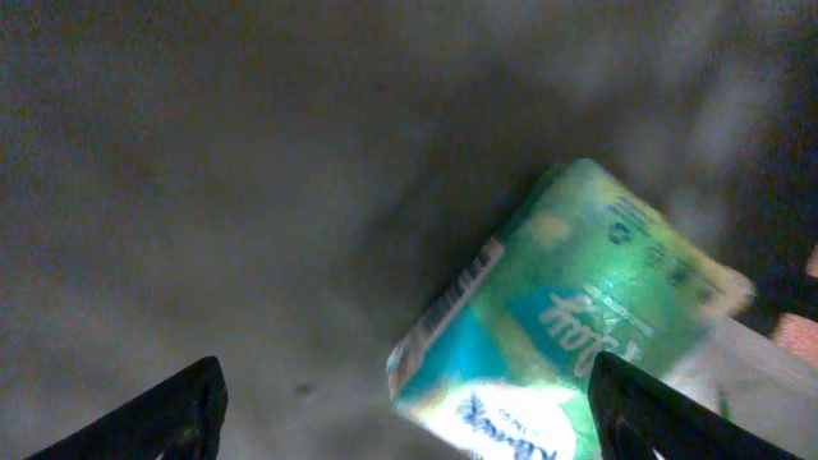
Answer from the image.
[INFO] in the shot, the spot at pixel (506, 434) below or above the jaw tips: Below
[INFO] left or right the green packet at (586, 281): Right
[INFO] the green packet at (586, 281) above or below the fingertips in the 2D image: Above
